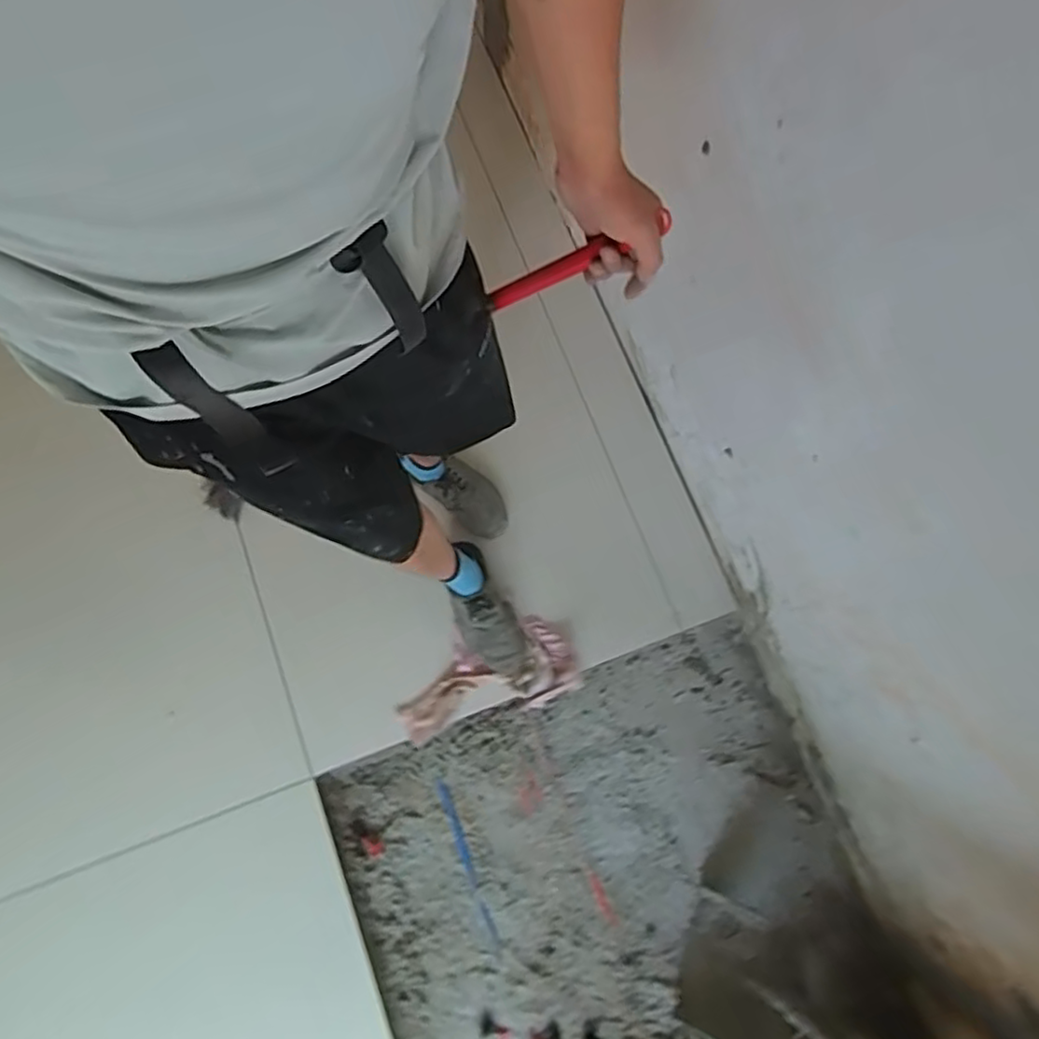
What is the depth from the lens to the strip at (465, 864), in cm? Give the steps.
Edges: (438, 778), (497, 950)
Real span parallel to the image plane ~ 32.6 cm
Span in the image = sqrt((497 - 438)**2 + (950 - 778)**2) = 182 px
Focal length ~ 670 px
Depth = focal length * real span / span in the image = 670 * 32.6 / 182 = 120.0 cm
